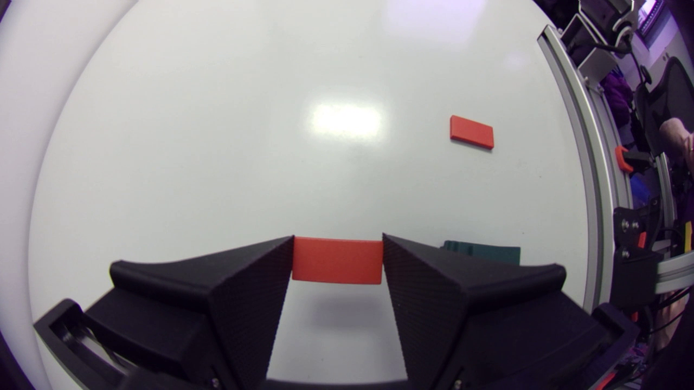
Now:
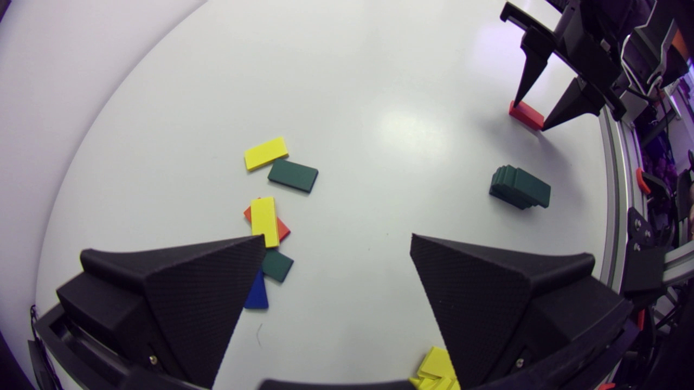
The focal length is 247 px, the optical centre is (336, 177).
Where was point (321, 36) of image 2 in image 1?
[184, 95]
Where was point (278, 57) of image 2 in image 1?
[144, 144]
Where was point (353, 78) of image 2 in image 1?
[226, 158]
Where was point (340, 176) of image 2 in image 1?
hidden
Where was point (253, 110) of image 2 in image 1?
[137, 234]
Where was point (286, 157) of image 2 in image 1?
hidden
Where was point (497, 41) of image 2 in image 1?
[415, 22]
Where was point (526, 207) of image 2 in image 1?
hidden
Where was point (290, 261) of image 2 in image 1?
out of view
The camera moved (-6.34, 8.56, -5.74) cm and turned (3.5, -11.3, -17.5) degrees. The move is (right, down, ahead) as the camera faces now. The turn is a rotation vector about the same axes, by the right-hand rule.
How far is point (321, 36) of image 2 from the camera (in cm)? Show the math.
Match in image 1: (184, 95)
Lens distortion: too large to triangulate
Estimated depth ≈ 30.0 cm
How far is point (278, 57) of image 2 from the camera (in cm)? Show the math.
Match in image 1: (144, 144)
Lens distortion: too large to triangulate
Estimated depth ≈ 29.1 cm
